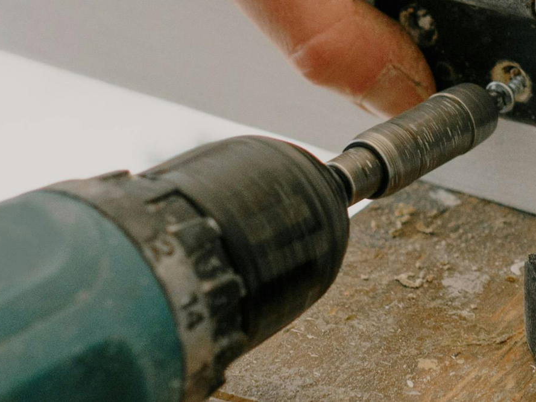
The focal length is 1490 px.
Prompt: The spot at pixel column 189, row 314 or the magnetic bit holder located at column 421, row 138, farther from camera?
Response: The magnetic bit holder located at column 421, row 138

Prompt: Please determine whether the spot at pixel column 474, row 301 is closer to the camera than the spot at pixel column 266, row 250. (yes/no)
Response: No

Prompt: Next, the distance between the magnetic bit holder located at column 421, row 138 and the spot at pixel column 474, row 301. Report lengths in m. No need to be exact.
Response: 0.06m

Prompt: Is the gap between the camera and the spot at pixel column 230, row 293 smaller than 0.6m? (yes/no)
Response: Yes

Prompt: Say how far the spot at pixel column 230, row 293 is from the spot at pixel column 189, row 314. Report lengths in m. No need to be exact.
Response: 0.01m

